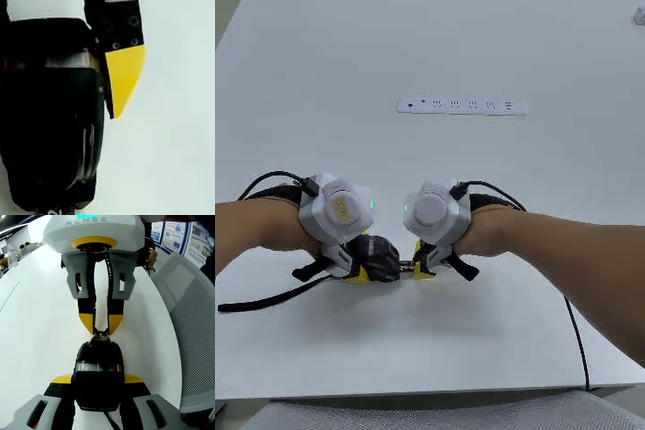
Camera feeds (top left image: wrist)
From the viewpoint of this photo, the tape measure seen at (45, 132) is 8.2 centimeters away.
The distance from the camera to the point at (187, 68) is 21.3 centimeters.
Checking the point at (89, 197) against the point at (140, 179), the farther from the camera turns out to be the point at (140, 179).
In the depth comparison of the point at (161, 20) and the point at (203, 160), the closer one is the point at (203, 160).
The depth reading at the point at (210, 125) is 18.1 centimeters.
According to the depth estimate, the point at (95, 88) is 8.4 centimeters from the camera.
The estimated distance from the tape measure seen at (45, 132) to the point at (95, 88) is 2.4 centimeters.
